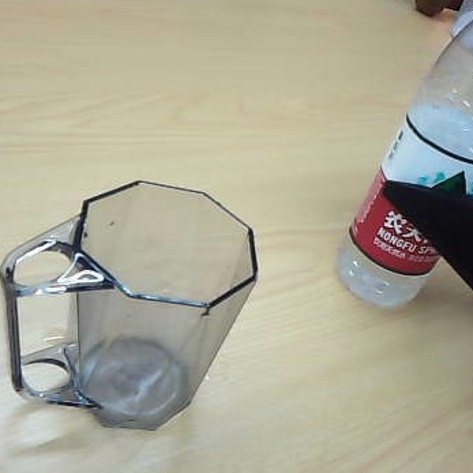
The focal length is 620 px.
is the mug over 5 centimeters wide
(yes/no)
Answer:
Yes
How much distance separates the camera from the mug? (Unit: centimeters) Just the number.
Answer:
24.8
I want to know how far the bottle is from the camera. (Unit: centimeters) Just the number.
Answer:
34.7
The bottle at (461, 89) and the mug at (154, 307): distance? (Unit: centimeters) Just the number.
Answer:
21.8
